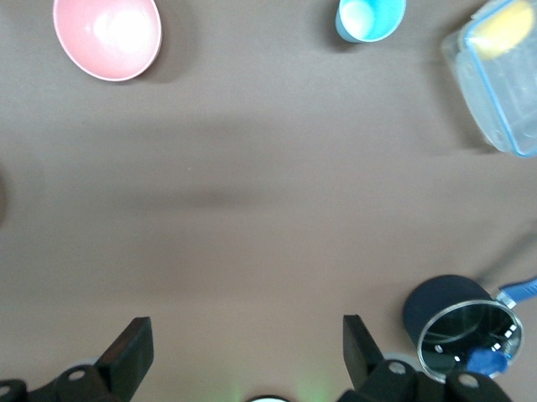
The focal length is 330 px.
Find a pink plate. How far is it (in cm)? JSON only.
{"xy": [111, 38], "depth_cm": 45.7}
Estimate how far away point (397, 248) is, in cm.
57.1
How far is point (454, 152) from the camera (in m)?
0.51
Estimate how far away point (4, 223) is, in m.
0.56
